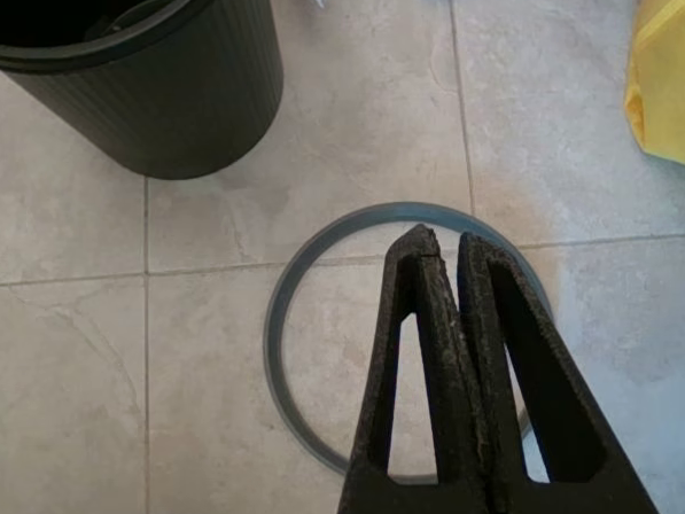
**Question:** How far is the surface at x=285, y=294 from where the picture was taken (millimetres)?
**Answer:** Approximately 673 mm

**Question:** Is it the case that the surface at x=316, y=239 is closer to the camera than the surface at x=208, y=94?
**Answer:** Nope

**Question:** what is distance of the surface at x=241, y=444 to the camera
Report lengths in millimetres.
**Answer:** Approximately 647 mm

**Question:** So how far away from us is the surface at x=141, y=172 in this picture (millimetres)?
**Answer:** Approximately 701 mm

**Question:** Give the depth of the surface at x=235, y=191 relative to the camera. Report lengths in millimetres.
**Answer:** Approximately 708 mm

